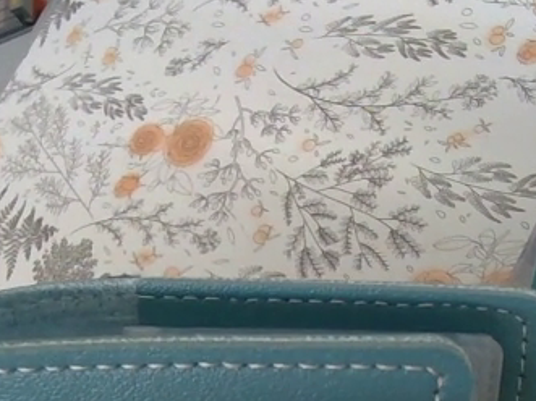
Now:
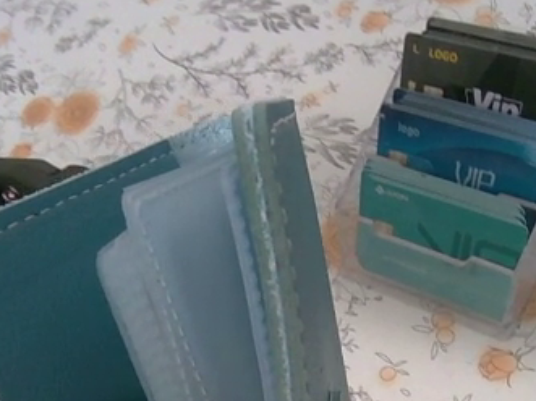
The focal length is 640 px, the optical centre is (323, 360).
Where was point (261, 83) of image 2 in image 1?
[399, 118]
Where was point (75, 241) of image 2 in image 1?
moved
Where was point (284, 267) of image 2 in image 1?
moved
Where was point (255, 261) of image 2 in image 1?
moved
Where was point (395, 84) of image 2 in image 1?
out of view
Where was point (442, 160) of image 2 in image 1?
out of view
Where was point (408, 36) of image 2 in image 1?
out of view
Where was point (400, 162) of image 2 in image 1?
out of view
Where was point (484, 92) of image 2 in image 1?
out of view
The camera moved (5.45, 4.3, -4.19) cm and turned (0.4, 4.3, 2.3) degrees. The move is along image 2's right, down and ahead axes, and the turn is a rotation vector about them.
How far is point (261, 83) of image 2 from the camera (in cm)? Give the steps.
In image 1: (399, 118)
Lens distortion: small
Corrected for the turn = (399, 118) rotated by (-0.4, -4.3, -2.3) degrees = (341, 123)
Disparity in x = 341 - 261 = 80 px
Pixels from centre = 341 - 323 = 18 px
Depth = (focal length * move right - pixels from centre * move ahead) / disparity = (640 * 5.45 - 18 * (-4.19)) / 80 = (3488 - (-75.42)) / 80 = 3563.42 / 80 = 44.5 cm
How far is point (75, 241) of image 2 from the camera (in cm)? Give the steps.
In image 1: it moved, so can't triangulate
Depth ≈ 9.5 cm
